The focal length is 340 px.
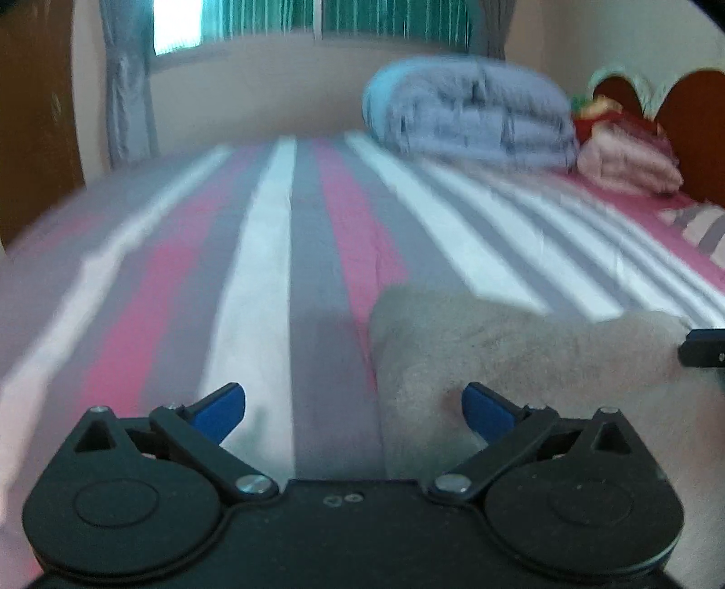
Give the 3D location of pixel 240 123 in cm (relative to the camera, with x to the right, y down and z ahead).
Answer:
(-51.9, -82.9, 127.8)

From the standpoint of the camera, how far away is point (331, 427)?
16.3 centimetres

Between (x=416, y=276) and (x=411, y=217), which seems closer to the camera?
(x=416, y=276)

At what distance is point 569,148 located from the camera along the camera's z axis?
2.366 feet

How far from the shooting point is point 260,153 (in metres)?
0.784

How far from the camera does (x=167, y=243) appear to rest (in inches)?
13.67

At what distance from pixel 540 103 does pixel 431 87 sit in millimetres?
285

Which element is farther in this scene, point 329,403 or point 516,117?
point 516,117

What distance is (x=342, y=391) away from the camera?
0.183m

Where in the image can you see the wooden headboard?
(689, 118)

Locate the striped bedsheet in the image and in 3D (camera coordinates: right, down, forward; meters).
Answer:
(272, 281), at (-0.072, -0.024, 0.278)

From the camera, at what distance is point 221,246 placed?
33.4cm

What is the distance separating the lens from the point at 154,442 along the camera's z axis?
0.266 feet

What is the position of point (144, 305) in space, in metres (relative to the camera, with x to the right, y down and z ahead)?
(-0.184, -0.004, 0.251)

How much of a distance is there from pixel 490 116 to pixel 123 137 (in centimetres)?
138.9

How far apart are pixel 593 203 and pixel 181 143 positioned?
5.117ft

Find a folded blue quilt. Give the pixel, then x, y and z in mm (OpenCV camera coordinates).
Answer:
(471,109), at (268, -472, 661)

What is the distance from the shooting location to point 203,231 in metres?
0.370

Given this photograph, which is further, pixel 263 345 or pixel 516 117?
pixel 516 117

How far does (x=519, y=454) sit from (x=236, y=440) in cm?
13.5

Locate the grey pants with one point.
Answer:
(521,363)
